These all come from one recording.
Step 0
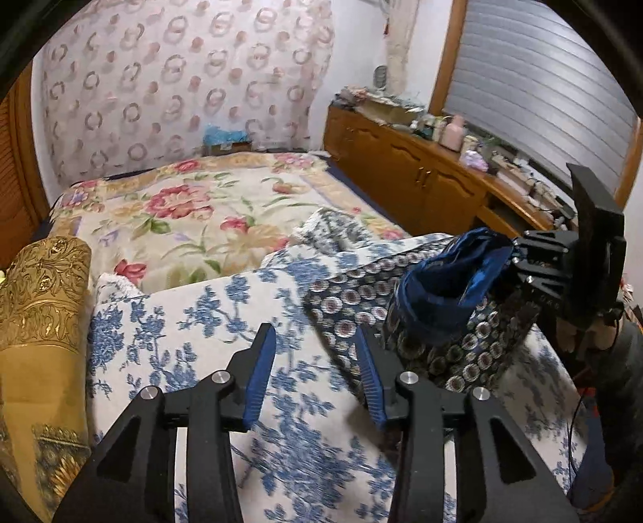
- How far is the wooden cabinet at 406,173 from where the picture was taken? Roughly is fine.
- 135 cm from the camera.
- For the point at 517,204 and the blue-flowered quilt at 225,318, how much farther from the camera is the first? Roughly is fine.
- I'd say 66 cm.
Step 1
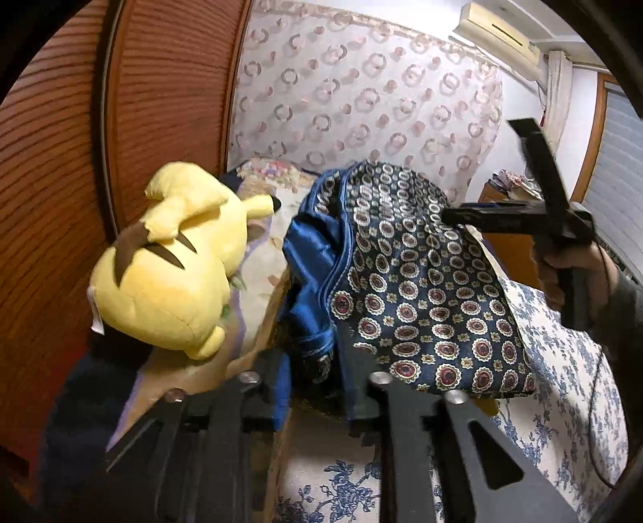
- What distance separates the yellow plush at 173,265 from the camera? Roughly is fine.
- Roughly 33 cm from the viewpoint.
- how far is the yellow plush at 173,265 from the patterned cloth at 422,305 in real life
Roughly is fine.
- approx 33 cm
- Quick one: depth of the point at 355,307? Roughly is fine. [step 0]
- Maybe 22 cm.
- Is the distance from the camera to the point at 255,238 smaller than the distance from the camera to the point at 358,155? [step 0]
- Yep
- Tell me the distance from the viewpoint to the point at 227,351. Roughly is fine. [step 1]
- Estimated at 42 cm.
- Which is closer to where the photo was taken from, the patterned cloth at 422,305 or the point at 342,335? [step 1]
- The point at 342,335 is the nearer one.
